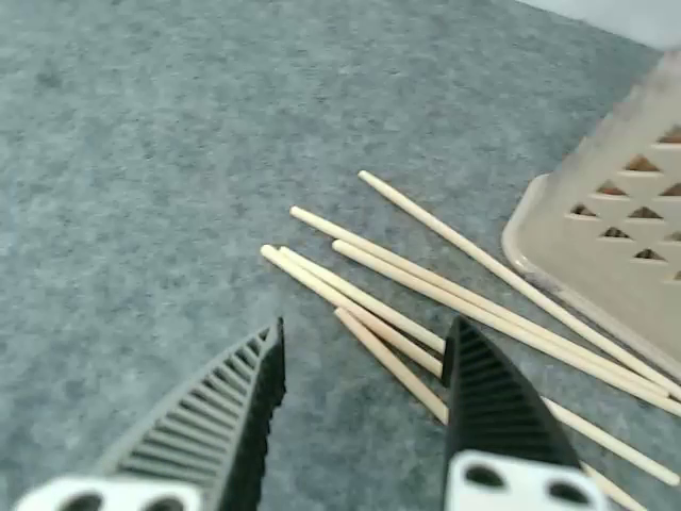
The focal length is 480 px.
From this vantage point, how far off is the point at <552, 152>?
Looks like 27.1 centimetres.
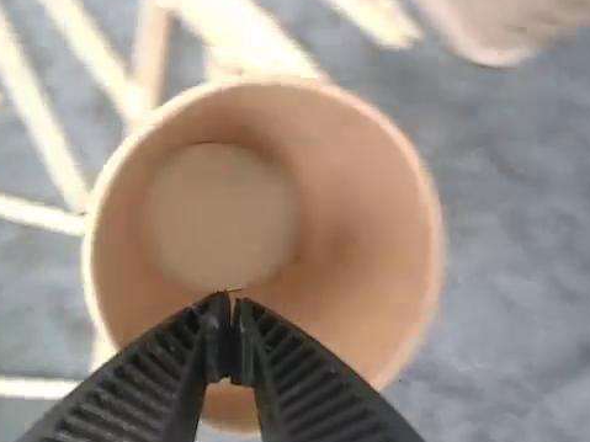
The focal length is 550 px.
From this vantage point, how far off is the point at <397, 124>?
Looks like 20.3 centimetres.
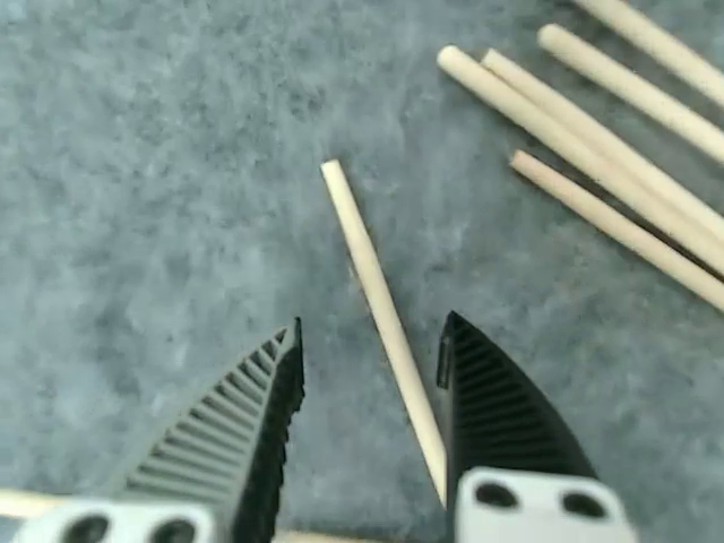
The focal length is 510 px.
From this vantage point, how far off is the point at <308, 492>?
Looks like 15.5 centimetres.
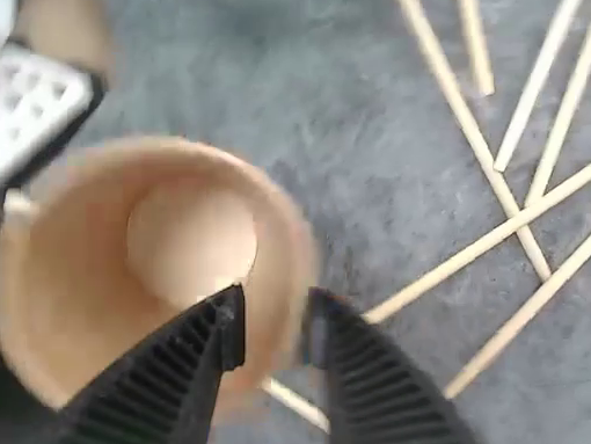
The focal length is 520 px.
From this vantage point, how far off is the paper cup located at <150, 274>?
Looks like 20.9 centimetres.
